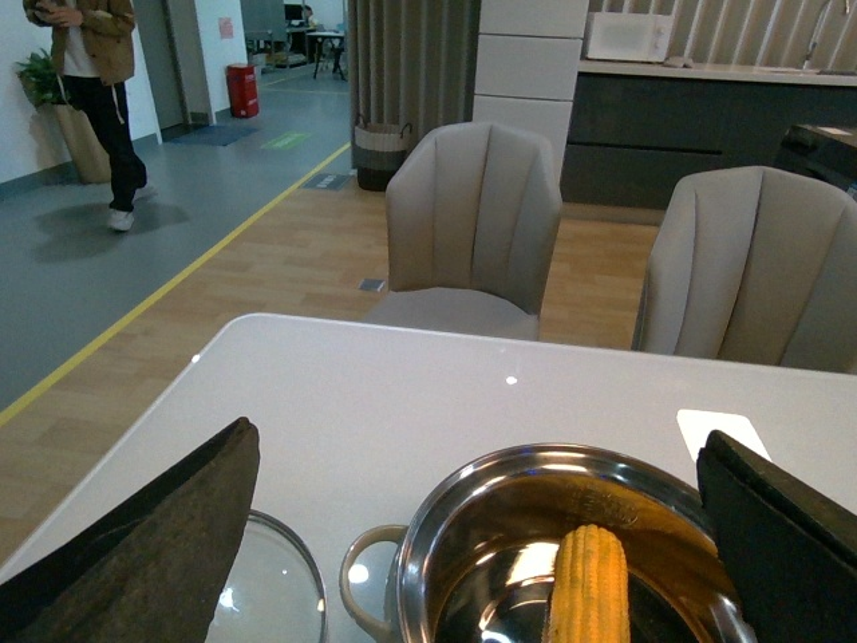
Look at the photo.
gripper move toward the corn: Right 9.4 cm, then down 22.9 cm, then forward 13.6 cm.
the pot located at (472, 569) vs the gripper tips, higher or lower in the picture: Lower.
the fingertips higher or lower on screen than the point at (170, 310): Lower.
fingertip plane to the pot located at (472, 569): 16.8 cm.
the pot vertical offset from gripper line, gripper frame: Down 27.2 cm.
